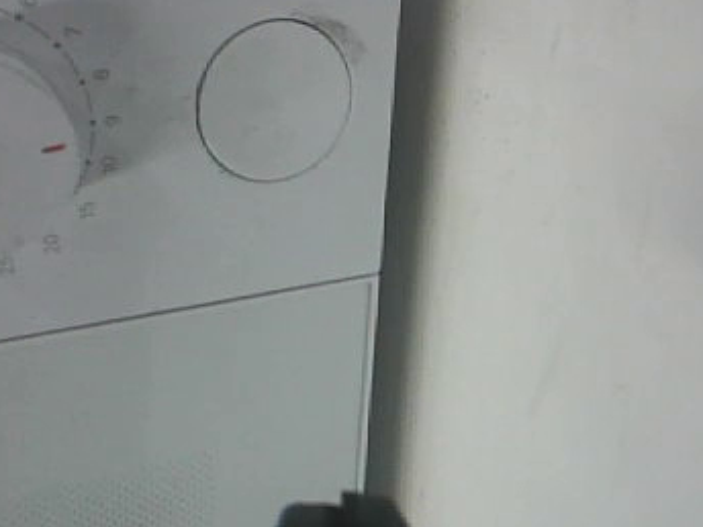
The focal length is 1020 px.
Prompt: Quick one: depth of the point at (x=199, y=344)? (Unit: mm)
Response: 243 millimeters

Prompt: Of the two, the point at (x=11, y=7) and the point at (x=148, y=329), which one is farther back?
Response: The point at (x=148, y=329)

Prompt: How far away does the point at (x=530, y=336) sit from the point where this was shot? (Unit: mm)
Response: 226 millimeters

